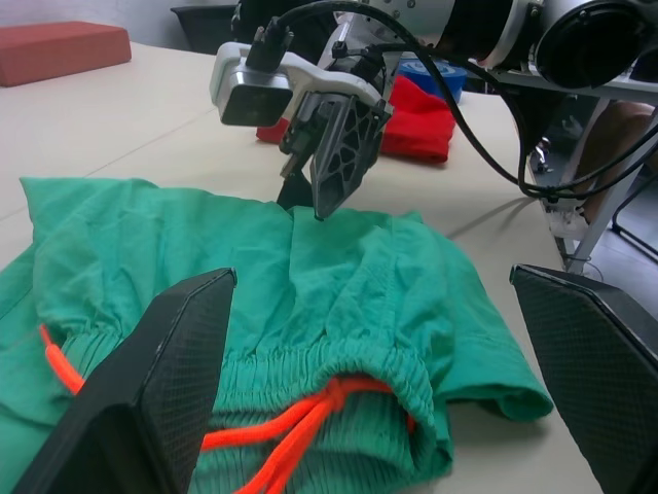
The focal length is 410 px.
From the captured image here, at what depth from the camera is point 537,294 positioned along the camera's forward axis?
9.0 cm

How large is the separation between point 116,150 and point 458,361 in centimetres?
37.9

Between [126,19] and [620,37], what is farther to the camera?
[126,19]

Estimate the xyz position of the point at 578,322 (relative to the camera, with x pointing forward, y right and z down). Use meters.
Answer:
(0.075, 0.047, 0.015)

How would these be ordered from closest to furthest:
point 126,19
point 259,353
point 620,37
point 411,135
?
point 259,353
point 620,37
point 411,135
point 126,19

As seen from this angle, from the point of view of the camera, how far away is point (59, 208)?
0.777ft

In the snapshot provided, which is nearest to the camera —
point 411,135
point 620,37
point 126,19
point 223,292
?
point 223,292

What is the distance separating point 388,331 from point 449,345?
30mm

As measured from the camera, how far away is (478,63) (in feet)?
0.94

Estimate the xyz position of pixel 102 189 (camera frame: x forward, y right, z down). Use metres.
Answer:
(0.242, -0.134, -0.033)

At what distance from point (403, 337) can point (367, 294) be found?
0.090ft

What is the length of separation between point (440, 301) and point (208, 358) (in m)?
0.12

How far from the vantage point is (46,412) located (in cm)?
15.1

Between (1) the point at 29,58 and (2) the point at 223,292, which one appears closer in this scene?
(2) the point at 223,292

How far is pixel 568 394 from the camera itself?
0.254 feet

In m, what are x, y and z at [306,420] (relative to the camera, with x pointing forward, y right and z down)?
(0.137, -0.007, 0.059)

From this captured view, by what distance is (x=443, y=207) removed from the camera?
1.136 ft

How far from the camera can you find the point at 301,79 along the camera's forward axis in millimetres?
238

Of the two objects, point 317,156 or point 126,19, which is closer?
point 317,156

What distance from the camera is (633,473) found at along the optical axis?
0.201 feet

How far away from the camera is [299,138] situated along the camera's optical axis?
260 mm

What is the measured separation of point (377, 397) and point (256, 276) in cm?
9.2

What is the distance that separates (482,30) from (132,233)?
0.822ft
